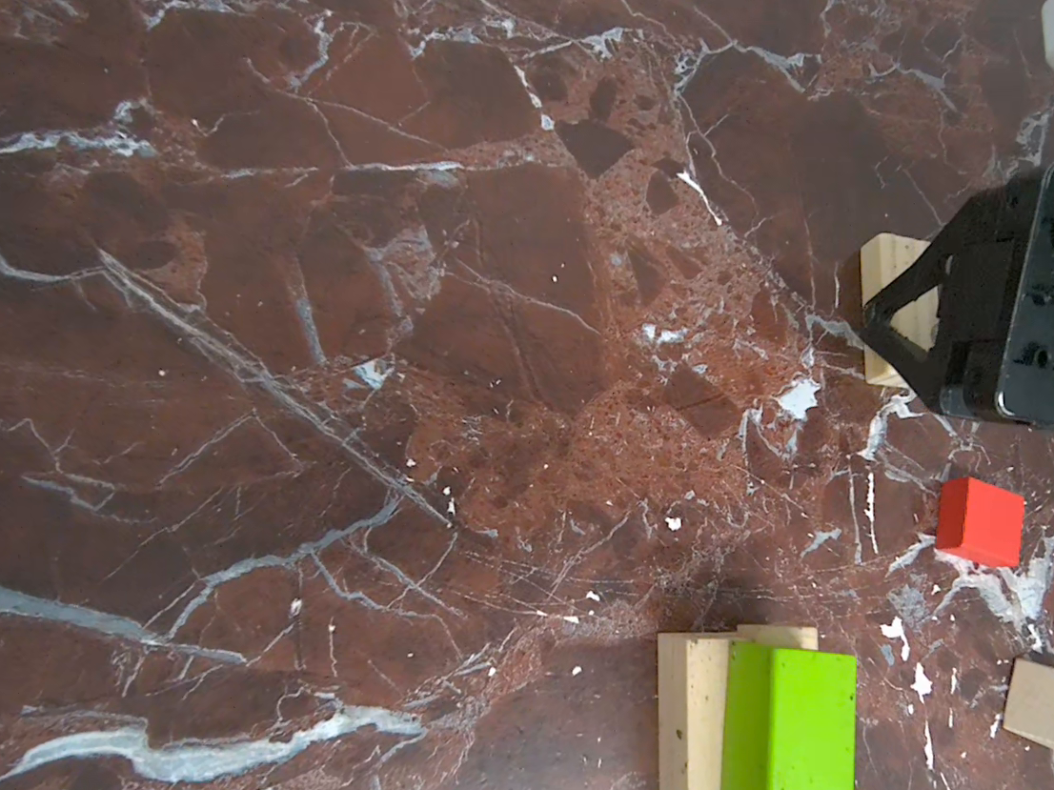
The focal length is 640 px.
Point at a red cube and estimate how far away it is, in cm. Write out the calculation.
Position in the image: (978, 516)
Edge pixels: (940, 518), (1022, 526)
Span in pixels = sqrt((1022 - 940)^2 + (526 - 518)^2) = 82 px
Physical span: about 3.5 cm
Depth = focal length * physical span / span in pixels = 640 * 3.5 / 82 = 27.3 cm
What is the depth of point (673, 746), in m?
0.23
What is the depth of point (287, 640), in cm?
21.1
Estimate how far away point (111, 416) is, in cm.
20.6
